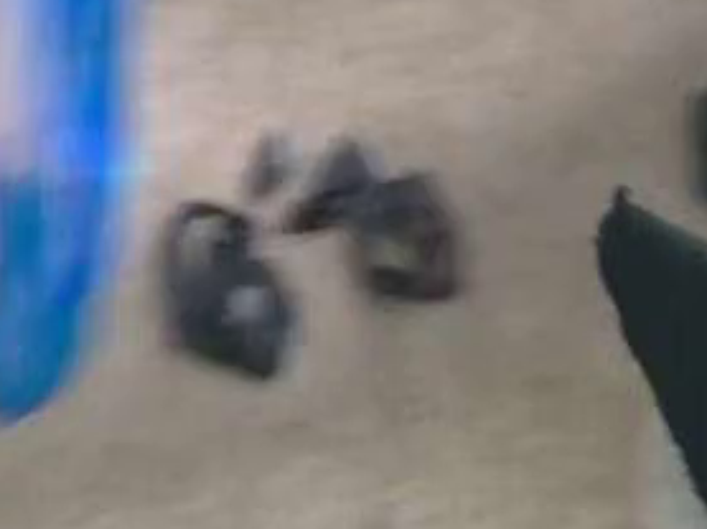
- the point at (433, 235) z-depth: 45.1 cm
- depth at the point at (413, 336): 42.6 cm
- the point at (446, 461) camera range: 39.2 cm
